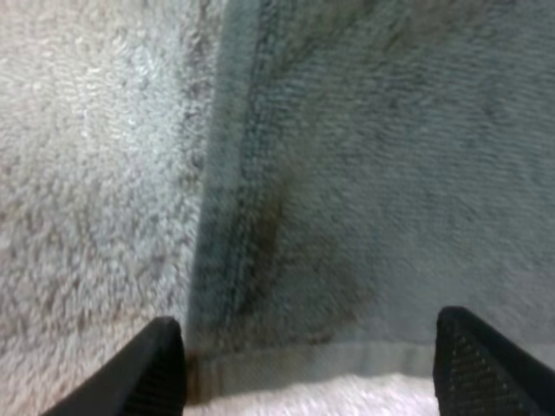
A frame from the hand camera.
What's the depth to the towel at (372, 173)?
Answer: 5.9 in
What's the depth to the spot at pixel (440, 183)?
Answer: 6.1 in
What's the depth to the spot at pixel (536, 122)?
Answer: 6.3 in
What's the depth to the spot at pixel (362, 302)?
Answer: 6.2 in
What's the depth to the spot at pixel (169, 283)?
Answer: 5.2 in
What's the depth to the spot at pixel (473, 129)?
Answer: 6.0 in
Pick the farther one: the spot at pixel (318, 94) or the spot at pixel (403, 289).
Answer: the spot at pixel (403, 289)
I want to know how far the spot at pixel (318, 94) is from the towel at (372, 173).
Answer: 1.1 in
